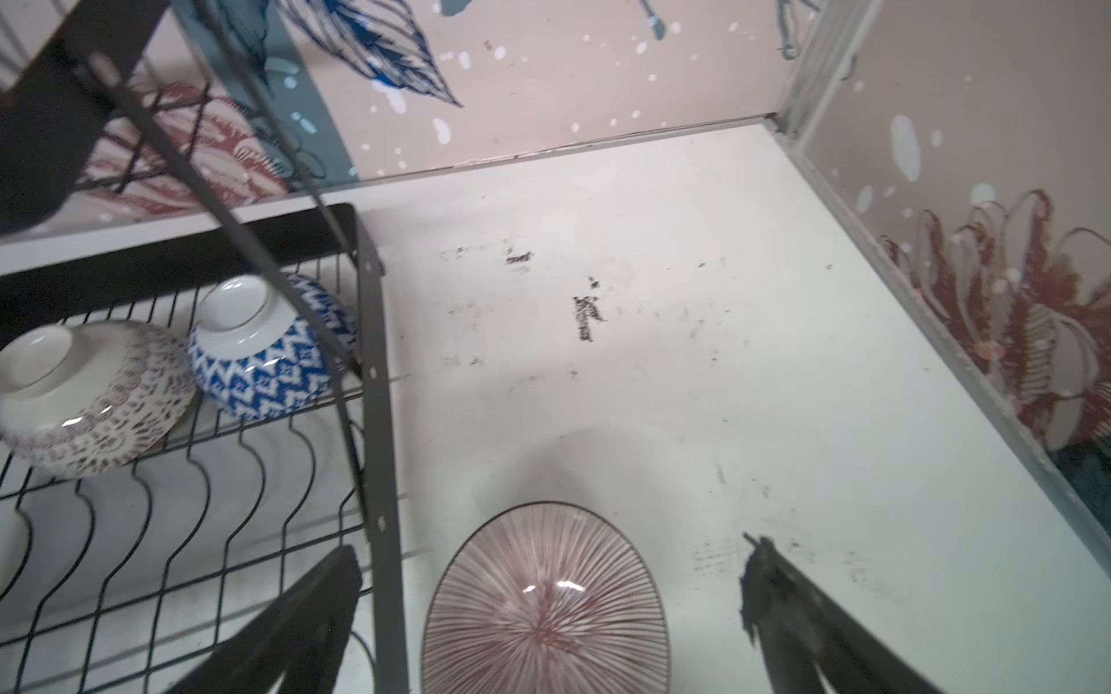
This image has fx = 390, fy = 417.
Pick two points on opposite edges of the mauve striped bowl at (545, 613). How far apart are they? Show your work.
True size ~ 11.0 cm
Edge pixels: (433, 598), (658, 598)
Size in the image = 658 - 433 = 225 px
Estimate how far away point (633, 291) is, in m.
0.370
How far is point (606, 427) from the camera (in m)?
0.306
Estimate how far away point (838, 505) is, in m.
0.275
